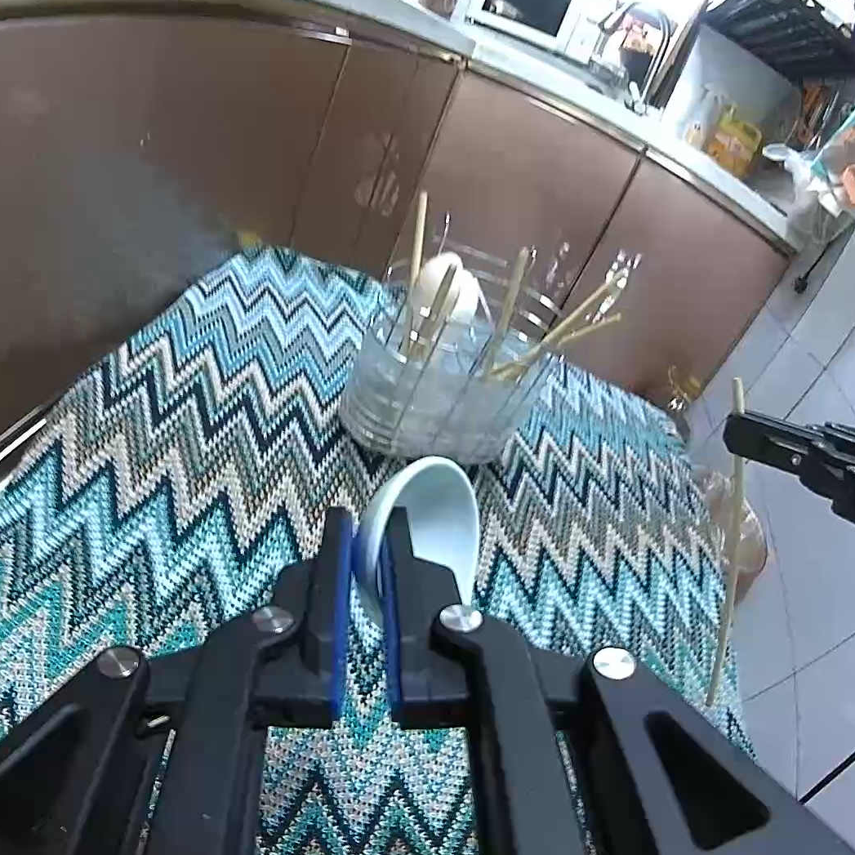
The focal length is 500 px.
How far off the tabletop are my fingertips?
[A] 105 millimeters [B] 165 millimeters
[B] 165 millimeters
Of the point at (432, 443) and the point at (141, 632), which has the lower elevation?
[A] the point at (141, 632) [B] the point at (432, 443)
[A] the point at (141, 632)
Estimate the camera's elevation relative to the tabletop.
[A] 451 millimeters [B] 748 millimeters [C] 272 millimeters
[C] 272 millimeters
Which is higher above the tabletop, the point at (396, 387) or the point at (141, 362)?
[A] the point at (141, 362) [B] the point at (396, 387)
[B] the point at (396, 387)
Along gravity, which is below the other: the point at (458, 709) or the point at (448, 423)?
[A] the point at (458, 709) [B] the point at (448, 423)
[B] the point at (448, 423)
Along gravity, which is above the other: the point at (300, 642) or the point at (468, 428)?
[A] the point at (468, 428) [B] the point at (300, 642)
[B] the point at (300, 642)
